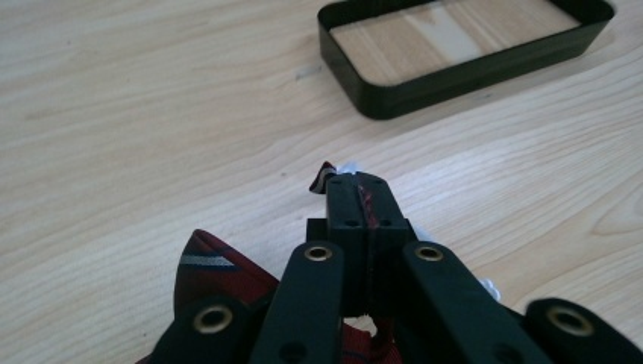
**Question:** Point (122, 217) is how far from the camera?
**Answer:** 18.5 centimetres

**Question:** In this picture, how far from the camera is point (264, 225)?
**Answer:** 18.1 centimetres

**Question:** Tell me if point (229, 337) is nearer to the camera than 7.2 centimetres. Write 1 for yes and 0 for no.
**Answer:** 1

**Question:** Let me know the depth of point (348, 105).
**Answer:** 22.7 centimetres

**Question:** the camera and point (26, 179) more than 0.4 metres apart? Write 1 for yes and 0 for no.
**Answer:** 0

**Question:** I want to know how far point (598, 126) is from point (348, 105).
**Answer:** 16.4 centimetres

